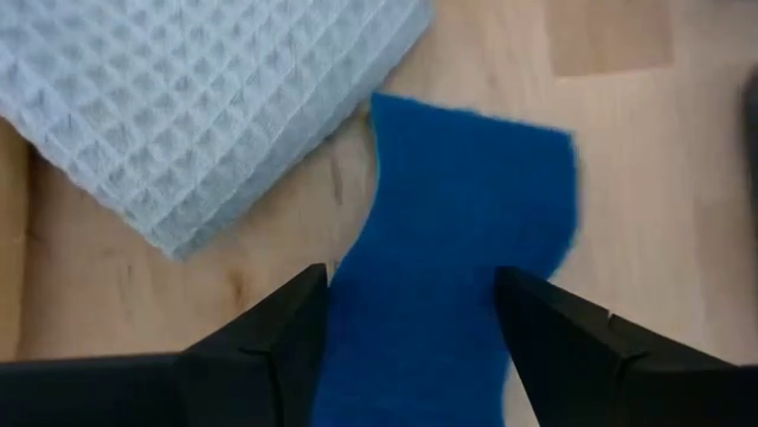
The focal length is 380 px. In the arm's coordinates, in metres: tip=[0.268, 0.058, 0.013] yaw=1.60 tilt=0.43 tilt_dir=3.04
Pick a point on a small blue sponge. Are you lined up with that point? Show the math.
Small blue sponge: at (462, 203)
Going straight down, the gripper lands at: (414, 278)
Offset right in the image ≈ 0.015 m
Offset up in the image ≈ 0.023 m
Image right, in the arm's axes = (cos(yaw), sin(yaw)) = (cos(1.60), sin(1.60)) = (-0.029, 1.000)
Image up, in the arm's axes = (-sin(yaw), cos(yaw)) = (-1.000, -0.029)
Move = offset right * image right + offset up * image up = 0.015 * (-0.029, 1.000) + 0.023 * (-1.000, -0.029) = (-0.023, 0.014) m
Goal = tip + move = (0.268, 0.058) + (-0.023, 0.014) = (0.245, 0.072) m
Distance to move = sqrt((-0.023)^2 + 0.014^2) = 0.027 m
Lined up (within 0.02 m)? 0.027 >= 0.02, so no
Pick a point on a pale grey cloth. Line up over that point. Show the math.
Pale grey cloth: at (201, 107)
Going straight down, the gripper lands at: (414, 278)
Offset right in the image ≈ -0.054 m
Offset up in the image ≈ 0.043 m
Image right, in the arm's axes = (cos(yaw), sin(yaw)) = (cos(1.60), sin(1.60)) = (-0.029, 1.000)
Image up, in the arm's axes = (-sin(yaw), cos(yaw)) = (-1.000, -0.029)
Move = offset right * image right + offset up * image up = -0.054 * (-0.029, 1.000) + 0.043 * (-1.000, -0.029) = (-0.041, -0.055) m
Goal = tip + move = (0.268, 0.058) + (-0.041, -0.055) = (0.227, 0.003) m
Distance to move = sqrt((-0.041)^2 + (-0.055)^2) = 0.069 m
Lined up before moving (within 0.02 m)? 0.069 >= 0.02, so no
